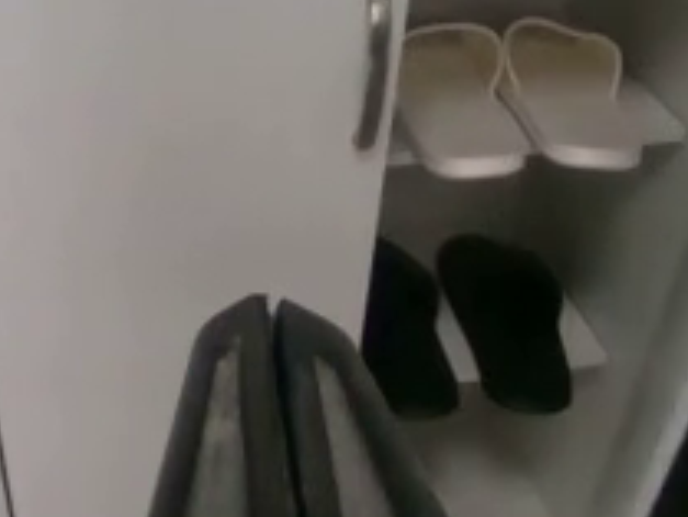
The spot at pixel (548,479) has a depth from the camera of forty-six inches.
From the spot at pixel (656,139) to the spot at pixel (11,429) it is twenty-one inches.
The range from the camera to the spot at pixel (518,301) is forty-two inches.
